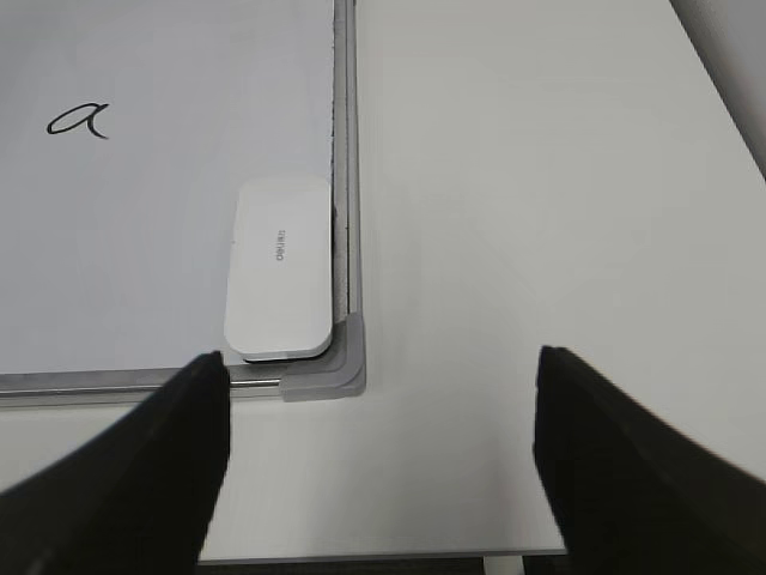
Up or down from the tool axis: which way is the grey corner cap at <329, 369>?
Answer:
down
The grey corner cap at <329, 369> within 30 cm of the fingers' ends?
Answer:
yes
